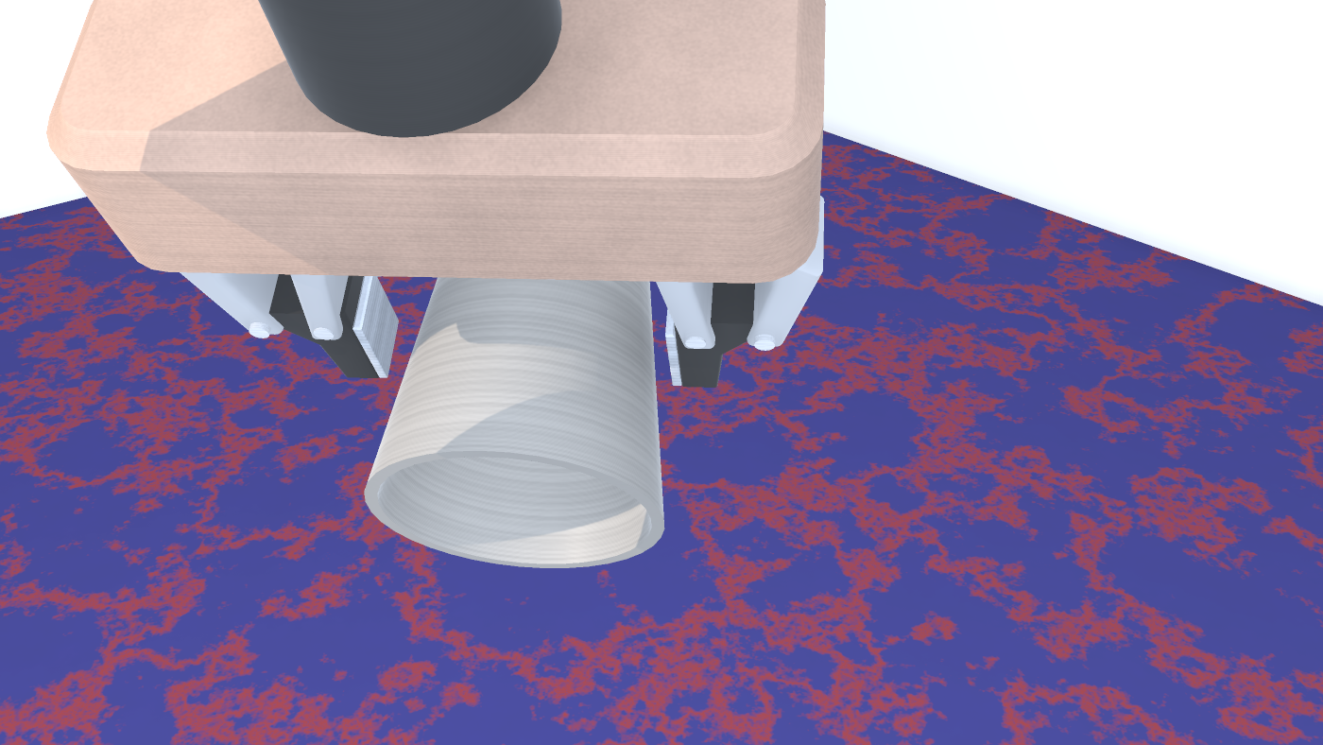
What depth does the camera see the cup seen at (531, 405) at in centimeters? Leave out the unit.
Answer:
28.3
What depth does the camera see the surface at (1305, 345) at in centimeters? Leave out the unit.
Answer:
267.5
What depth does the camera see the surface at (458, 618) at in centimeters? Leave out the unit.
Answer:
193.0
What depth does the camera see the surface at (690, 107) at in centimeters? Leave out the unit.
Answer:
21.5
